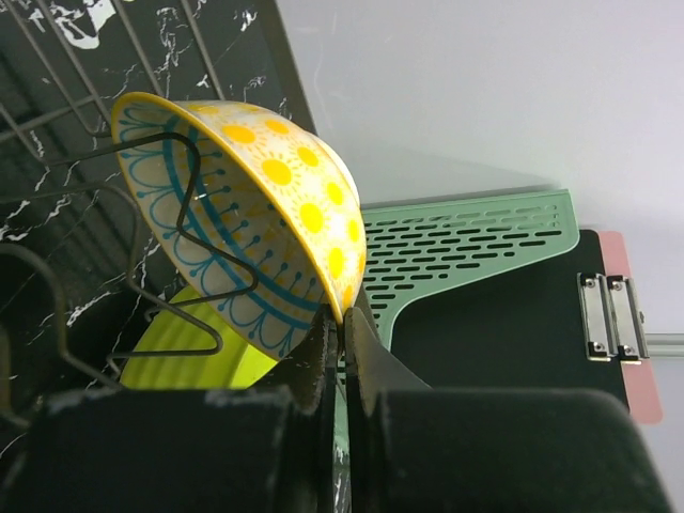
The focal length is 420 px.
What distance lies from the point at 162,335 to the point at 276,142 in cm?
13.6

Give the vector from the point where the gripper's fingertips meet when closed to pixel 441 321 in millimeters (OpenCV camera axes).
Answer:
(107, 47, 313)

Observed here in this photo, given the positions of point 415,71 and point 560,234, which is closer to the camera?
point 415,71

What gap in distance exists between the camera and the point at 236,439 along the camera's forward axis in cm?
3.2

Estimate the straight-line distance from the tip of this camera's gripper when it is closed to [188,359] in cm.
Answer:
9.8

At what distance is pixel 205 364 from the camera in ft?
0.669

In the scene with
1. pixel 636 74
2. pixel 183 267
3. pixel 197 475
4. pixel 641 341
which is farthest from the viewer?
pixel 641 341

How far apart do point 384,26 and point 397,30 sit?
0.48 inches

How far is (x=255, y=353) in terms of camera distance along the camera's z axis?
0.740ft

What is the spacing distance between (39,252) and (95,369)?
0.064 m

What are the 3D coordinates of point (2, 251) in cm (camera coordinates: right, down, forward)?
(-14.5, -0.4, 17.4)

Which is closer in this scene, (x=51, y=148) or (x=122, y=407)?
(x=122, y=407)

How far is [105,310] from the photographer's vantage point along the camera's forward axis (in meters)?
0.218

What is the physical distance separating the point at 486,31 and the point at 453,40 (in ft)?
0.094

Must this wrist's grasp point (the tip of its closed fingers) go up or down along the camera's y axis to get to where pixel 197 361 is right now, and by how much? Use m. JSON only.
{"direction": "down", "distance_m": 0.030}

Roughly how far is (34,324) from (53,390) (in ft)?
0.106

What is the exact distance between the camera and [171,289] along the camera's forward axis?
0.264 m

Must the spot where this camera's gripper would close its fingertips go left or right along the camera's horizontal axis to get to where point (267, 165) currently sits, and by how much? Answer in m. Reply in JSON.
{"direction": "left", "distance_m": 0.020}

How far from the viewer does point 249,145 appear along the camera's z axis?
0.117m

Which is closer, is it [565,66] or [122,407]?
[122,407]

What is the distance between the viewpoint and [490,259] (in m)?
0.439

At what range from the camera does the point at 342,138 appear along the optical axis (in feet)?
1.565

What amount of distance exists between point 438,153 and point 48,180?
37.5 cm

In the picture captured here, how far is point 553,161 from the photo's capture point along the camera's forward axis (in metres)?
0.449

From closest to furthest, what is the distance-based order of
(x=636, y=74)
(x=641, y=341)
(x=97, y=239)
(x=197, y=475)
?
(x=197, y=475)
(x=97, y=239)
(x=636, y=74)
(x=641, y=341)

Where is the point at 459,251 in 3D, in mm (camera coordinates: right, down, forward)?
(123, -10, 458)

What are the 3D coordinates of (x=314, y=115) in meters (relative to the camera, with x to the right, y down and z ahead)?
(-0.035, -0.160, 0.462)
